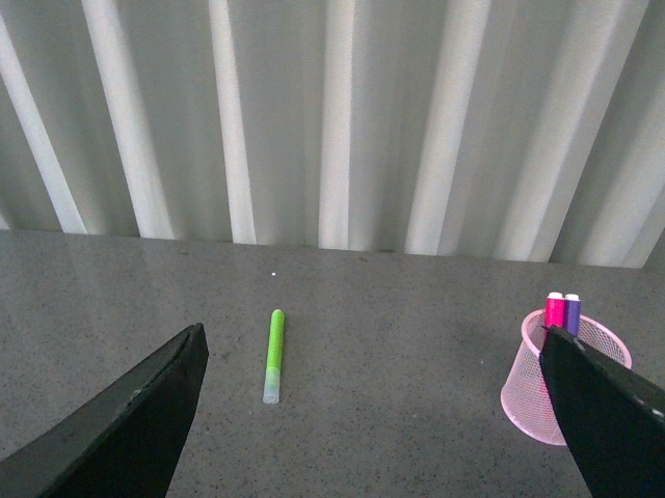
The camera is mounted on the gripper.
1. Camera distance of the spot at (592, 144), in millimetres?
About 590mm.
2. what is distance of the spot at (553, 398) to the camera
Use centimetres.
About 9.5cm.
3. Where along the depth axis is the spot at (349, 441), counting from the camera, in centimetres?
About 38.3cm.
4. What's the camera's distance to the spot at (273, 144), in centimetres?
About 61.4cm.
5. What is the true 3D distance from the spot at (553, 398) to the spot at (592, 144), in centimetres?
About 62.2cm.
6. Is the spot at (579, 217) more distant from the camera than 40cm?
Yes.
